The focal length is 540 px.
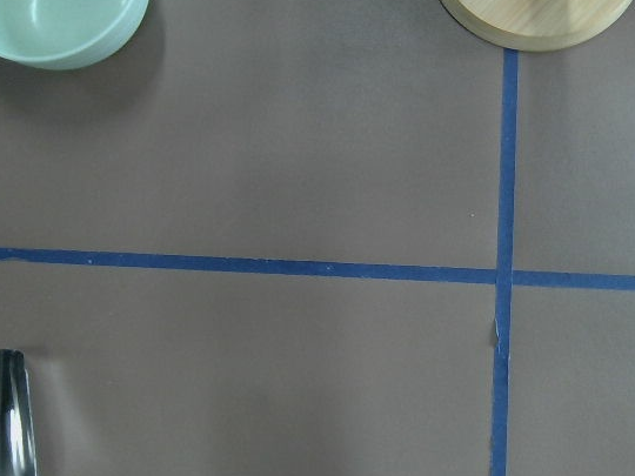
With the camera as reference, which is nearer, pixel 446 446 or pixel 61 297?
pixel 446 446

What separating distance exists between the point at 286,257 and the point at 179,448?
0.15 meters

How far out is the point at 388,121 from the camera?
38.1cm

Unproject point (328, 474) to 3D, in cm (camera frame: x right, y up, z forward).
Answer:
(0.7, -15.9, 36.1)

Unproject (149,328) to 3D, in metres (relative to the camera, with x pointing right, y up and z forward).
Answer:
(-0.117, -0.064, 0.382)

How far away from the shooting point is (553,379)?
355 mm

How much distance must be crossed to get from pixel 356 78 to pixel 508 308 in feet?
0.63

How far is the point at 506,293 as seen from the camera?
0.36 metres

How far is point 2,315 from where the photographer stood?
1.286ft

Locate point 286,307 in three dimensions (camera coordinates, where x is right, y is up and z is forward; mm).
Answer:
(-22, -48, 375)

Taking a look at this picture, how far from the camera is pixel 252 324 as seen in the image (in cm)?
37.6

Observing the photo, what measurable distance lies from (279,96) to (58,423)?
10.96 inches

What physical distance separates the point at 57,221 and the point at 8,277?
53 mm

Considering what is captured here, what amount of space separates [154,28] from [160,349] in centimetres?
23.2

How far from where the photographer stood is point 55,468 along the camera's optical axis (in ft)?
1.24

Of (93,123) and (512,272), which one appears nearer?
(512,272)

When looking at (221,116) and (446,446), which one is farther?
(221,116)

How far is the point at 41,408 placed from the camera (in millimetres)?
384

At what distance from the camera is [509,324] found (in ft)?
1.18

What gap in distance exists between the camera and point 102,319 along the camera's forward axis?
385 millimetres

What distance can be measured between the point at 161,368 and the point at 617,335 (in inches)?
12.17
